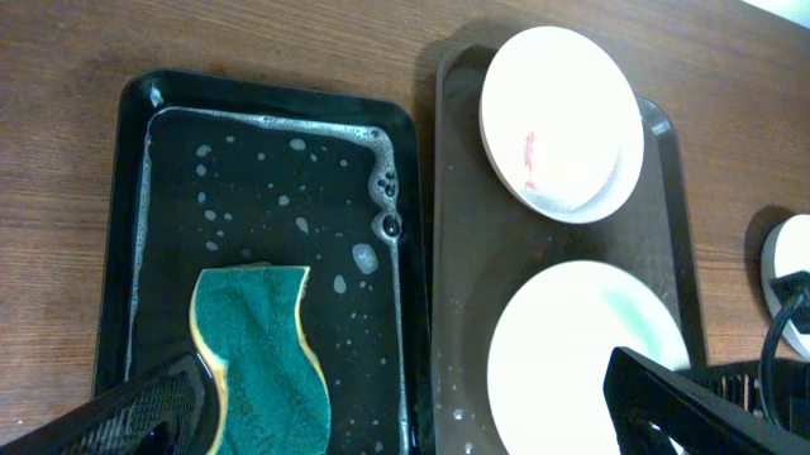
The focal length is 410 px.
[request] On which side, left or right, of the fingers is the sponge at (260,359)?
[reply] Hmm, left.
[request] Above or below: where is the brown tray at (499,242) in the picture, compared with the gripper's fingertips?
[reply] The brown tray at (499,242) appears above the gripper's fingertips in the picture.
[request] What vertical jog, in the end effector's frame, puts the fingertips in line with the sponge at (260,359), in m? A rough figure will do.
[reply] It's 0.11 m down.
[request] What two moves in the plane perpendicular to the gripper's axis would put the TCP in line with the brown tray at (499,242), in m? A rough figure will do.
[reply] Go 0.08 m right and 0.10 m down.
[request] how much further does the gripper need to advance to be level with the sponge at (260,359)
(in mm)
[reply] The sponge at (260,359) is 119 mm ahead.
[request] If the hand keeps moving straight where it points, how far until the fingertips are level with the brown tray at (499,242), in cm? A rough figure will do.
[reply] 25 cm from the fingertips.
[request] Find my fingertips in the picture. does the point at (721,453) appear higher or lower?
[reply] In the picture, the point at (721,453) appears lower than the fingertips.
